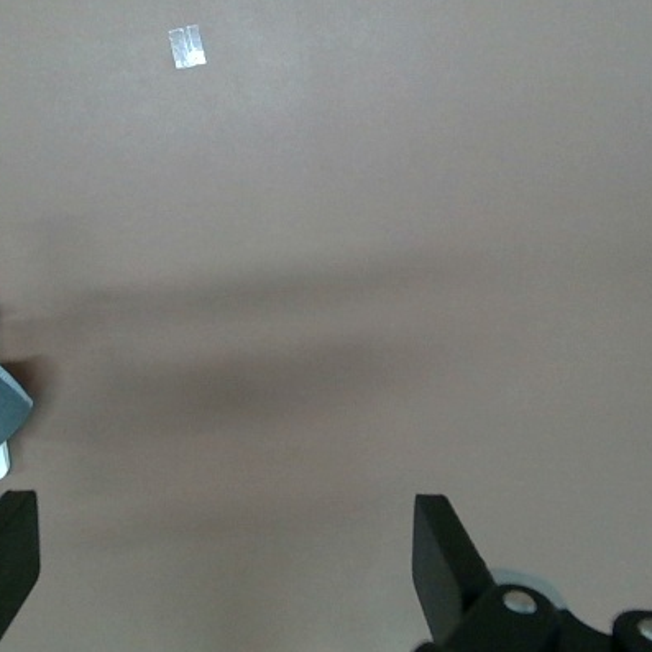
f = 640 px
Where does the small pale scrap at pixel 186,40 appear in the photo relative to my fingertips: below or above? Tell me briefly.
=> The small pale scrap at pixel 186,40 appears above the fingertips in the photo.
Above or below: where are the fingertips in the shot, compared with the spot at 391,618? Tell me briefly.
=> In the shot, the fingertips are above the spot at 391,618.
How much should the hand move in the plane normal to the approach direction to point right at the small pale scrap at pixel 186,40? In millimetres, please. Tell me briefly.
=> It's 56 millimetres left and 210 millimetres up.
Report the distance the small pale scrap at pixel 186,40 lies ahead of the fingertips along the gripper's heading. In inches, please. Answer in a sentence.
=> Measured along the approach axis, the fingertips are short of the small pale scrap at pixel 186,40 by 14.1 inches.
